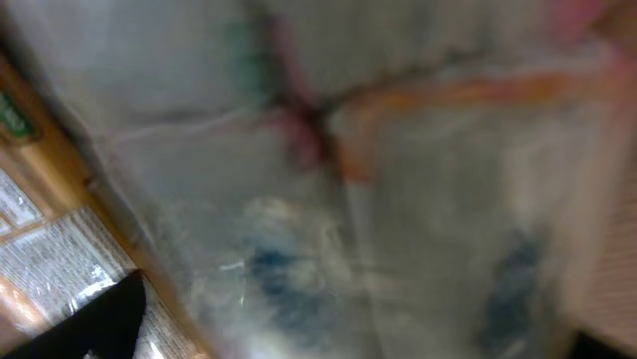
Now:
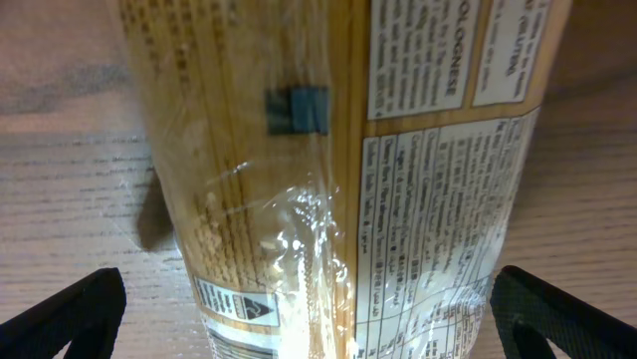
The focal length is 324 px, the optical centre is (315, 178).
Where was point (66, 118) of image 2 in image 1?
out of view
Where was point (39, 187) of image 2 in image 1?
out of view
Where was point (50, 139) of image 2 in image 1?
out of view
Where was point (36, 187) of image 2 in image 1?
out of view
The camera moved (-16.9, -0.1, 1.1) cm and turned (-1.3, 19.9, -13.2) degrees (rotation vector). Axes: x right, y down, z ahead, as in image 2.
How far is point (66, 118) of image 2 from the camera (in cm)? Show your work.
Match in image 1: out of view, so can't triangulate
Depth by eye ≈ 8.8 cm
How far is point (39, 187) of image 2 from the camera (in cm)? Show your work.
Match in image 1: out of view, so can't triangulate
Depth by eye ≈ 9.9 cm
